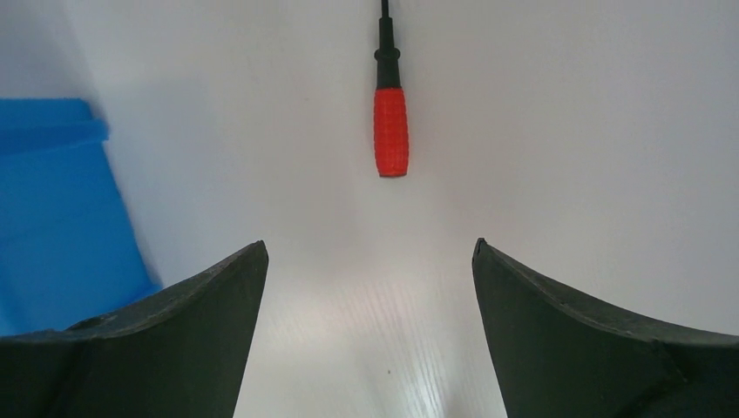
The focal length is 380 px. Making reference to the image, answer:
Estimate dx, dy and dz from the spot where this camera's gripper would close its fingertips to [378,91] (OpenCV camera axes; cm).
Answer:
(0.5, -9.1, 8.6)

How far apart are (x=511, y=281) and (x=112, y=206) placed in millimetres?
296

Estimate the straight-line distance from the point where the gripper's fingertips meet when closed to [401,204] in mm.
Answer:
127

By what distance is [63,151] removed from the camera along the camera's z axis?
0.246 metres

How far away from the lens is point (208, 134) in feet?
0.889

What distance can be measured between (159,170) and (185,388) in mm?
243

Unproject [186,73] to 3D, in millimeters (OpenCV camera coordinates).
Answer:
(-130, -94, 259)

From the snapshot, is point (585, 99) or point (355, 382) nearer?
point (585, 99)

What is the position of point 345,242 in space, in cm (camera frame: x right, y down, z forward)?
(-2.1, 2.5, 28.6)

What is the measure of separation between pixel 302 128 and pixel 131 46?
13.1 centimetres

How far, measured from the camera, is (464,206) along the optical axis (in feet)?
0.881

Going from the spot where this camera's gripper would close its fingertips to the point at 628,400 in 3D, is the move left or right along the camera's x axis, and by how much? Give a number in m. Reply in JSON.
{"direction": "right", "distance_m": 0.044}

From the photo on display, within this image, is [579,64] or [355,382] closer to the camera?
[579,64]

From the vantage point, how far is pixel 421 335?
0.304 m

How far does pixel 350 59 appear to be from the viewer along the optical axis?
0.246m

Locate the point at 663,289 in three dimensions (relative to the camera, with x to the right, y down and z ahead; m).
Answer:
(0.213, 0.059, 0.273)

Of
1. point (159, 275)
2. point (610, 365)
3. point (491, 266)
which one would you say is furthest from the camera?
point (159, 275)

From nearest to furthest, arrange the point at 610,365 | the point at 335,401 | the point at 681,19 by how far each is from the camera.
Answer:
the point at 610,365 → the point at 681,19 → the point at 335,401

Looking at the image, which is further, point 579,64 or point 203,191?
point 203,191

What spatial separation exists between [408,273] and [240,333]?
0.607 ft

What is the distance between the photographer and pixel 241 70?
0.255 meters

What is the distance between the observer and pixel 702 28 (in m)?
0.221

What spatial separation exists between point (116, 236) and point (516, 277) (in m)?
0.296

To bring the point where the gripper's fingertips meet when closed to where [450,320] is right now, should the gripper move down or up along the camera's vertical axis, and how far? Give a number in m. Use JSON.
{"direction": "down", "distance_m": 0.072}

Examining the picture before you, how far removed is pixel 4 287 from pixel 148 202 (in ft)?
0.346

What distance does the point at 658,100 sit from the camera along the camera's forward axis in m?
0.235

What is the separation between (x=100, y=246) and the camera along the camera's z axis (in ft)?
0.878
